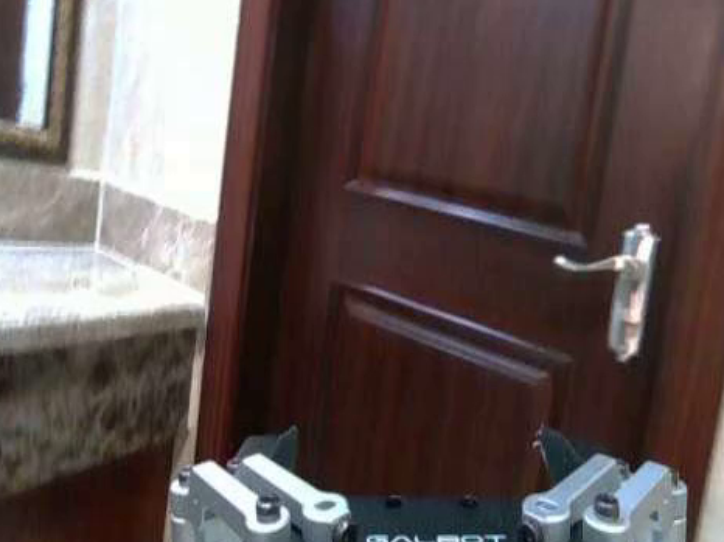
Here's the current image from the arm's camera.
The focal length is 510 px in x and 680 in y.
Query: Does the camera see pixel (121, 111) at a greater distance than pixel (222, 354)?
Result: Yes.
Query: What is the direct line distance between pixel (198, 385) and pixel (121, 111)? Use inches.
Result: 19.1 inches.
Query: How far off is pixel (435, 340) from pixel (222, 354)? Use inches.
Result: 15.7 inches.
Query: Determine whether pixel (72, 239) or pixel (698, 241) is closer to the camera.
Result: Pixel (698, 241).
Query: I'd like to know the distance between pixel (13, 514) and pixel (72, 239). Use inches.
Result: 17.9 inches.
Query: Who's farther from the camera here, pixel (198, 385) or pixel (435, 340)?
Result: Pixel (198, 385).
